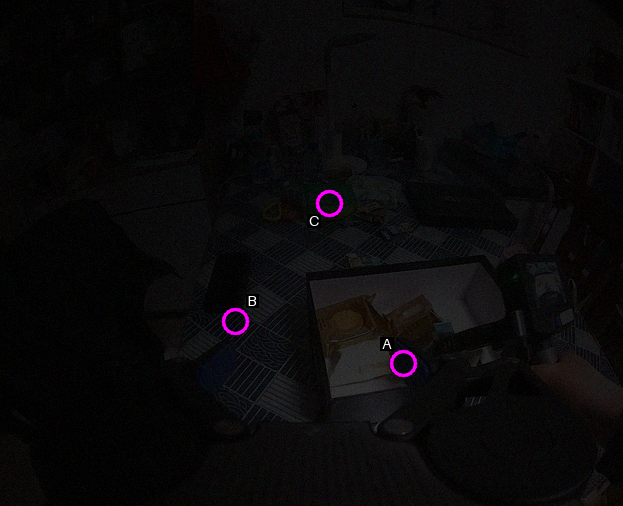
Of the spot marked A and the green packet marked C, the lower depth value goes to the spot marked A.
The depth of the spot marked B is 50cm.
